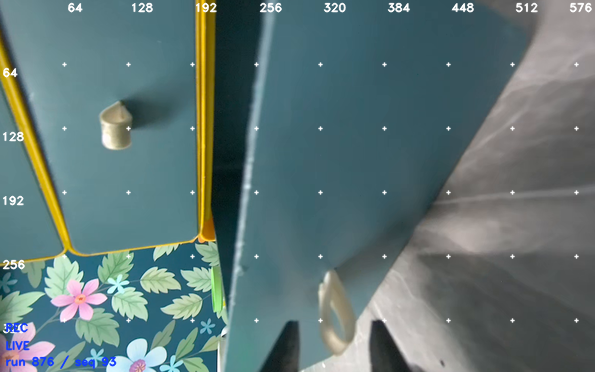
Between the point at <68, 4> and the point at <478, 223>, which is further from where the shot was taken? It's the point at <68, 4>.
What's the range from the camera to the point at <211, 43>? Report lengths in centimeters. The depth is 13.8 cm.
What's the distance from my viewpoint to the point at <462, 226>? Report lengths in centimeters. The camera is 8.4 cm from the point at <462, 226>.
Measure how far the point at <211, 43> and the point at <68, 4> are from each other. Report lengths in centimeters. Around 5.3 cm.
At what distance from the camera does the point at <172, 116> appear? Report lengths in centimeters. Around 15.3 cm.
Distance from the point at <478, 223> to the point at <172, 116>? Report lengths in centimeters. Approximately 15.5 cm.
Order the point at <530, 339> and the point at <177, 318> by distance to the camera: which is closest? Closer: the point at <530, 339>
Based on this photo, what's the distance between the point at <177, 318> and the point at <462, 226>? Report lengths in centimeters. 59.7 cm or so.
